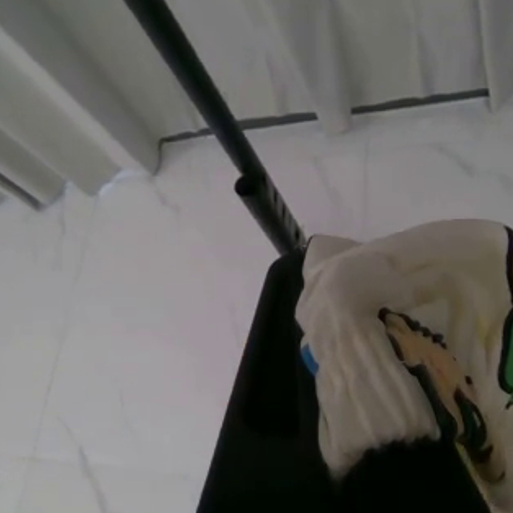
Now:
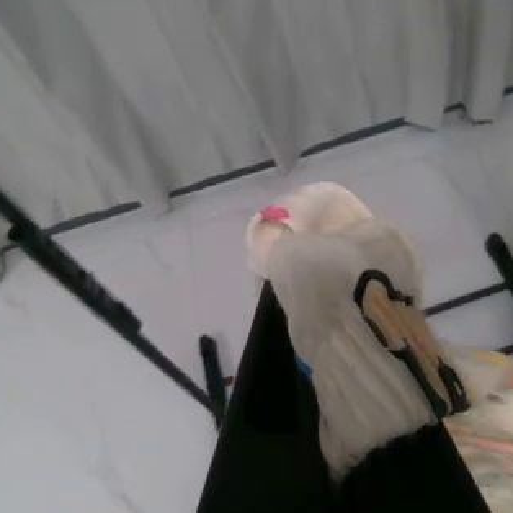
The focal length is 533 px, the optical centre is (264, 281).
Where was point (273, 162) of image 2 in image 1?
[485, 92]
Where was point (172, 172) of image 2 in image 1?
[361, 86]
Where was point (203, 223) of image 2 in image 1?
[384, 152]
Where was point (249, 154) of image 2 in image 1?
[457, 79]
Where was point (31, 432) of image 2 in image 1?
[172, 340]
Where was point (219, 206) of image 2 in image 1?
[406, 136]
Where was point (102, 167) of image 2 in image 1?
[285, 70]
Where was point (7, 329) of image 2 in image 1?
[158, 228]
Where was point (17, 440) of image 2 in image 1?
[156, 345]
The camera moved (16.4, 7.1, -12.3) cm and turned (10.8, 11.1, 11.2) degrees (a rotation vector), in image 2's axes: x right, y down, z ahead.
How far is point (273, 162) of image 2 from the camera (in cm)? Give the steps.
Match in image 1: (485, 92)
Lens distortion: small
With the camera's turn undone = (485, 92) rotated by (-10.8, -11.1, -11.2) degrees = (337, 180)
Parallax in x = 337 - 273 = 64 px
Pixels from centre = 337 - 264 = 73 px
Depth = (focal length × move right - pixels from centre × move ahead) / parallax = (533 × 16.4 - 73 × (-12.3)) / 64 = (8741.2 - (-897.9)) / 64 = 9639.1 / 64 = 150.6 cm
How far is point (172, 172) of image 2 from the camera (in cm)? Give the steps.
Match in image 1: (361, 86)
Lens distortion: small
With the camera's turn undone = (361, 86) rotated by (-10.8, -11.1, -11.2) degrees = (227, 191)
Parallax in x = 227 - 172 = 55 px
Pixels from centre = 227 - 264 = -37 px
Depth = (focal length × move right - pixels from centre × move ahead) / parallax = (533 × 16.4 - (-37) × (-12.3)) / 55 = (8741.2 - 455.1) / 55 = 8286.1 / 55 = 150.7 cm
